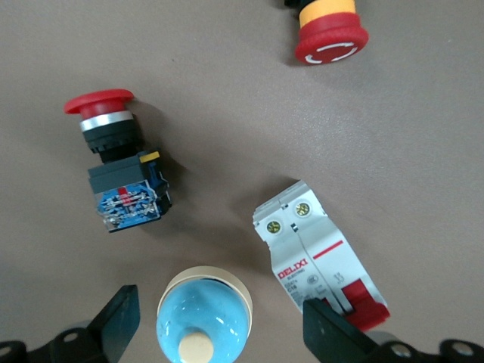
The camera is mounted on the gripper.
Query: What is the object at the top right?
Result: It is a red emergency stop button with a yellow collar.
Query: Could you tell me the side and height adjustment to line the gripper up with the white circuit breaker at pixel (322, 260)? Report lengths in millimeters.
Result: 45 mm right, 29 mm up.
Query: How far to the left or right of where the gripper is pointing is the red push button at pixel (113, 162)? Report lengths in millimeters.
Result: 62 mm left.
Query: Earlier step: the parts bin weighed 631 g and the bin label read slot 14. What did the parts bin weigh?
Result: 631 g
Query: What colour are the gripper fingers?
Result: The gripper fingers are black.
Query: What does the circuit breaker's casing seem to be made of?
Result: Plastic
